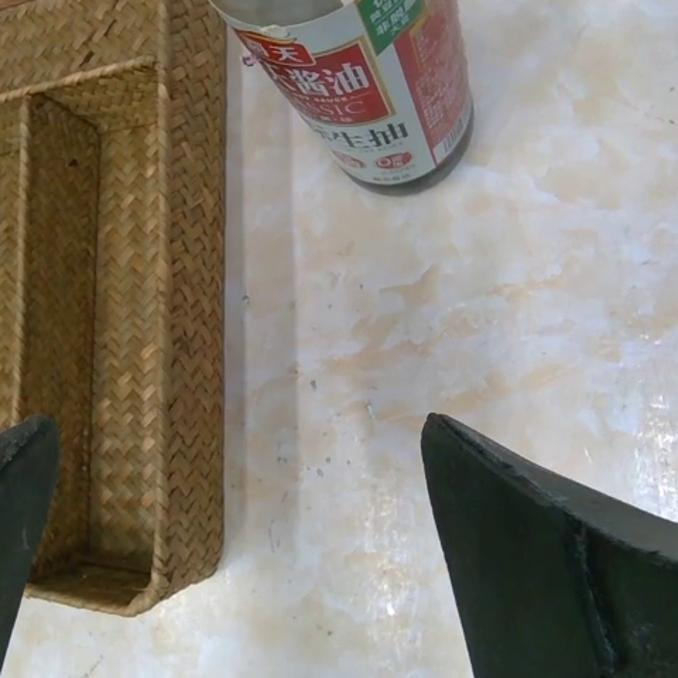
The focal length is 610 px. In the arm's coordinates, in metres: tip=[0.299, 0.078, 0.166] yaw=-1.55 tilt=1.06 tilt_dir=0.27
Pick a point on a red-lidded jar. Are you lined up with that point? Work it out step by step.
Red-lidded jar: pixel (362, 60)
Spot straight below the gripper: (376, 427)
Error right in the picture ≈ 0.028 m, after correcting for the viewing angle (in raw pixels, the point is left of the landing spot)
Error up in the picture ≈ 0.101 m
Picture right, in the arm's axes = (cos(yaw), sin(yaw)) = (cos(-1.55), sin(-1.55)) = (0.021, -1.000)
Picture up, in the arm's axes = (-sin(yaw), cos(yaw)) = (1.000, 0.021)
Move = error right × picture right + error up × picture up = 0.028 × (0.021, -1.000) + 0.101 × (1.000, 0.021) = (0.102, -0.026) m
Target = tip + move = (0.299, 0.078) + (0.102, -0.026) = (0.401, 0.052) m
Length of the move = √(0.102² + (-0.026)²) = 0.105 m
Lined up (within 0.02 m)? 0.105 ≥ 0.02, so no
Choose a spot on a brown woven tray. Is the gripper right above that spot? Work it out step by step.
Brown woven tray: pixel (69, 324)
Spot straight below the gripper: (376, 427)
Error right in the picture ≈ -0.161 m
Error up in the picture ≈ 0.055 m
Picture right, in the arm's axes = (cos(yaw), sin(yaw)) = (cos(-1.55), sin(-1.55)) = (0.021, -1.000)
Picture up, in the arm's axes = (-sin(yaw), cos(yaw)) = (1.000, 0.021)
Move = error right × picture right + error up × picture up = -0.161 × (0.021, -1.000) + 0.055 × (1.000, 0.021) = (0.052, 0.162) m
Target = tip + move = (0.299, 0.078) + (0.052, 0.162) = (0.351, 0.240) m
Length of the move = √(0.052² + 0.162²) = 0.170 m
Lined up (within 0.02 m)? 0.170 ≥ 0.02, so no
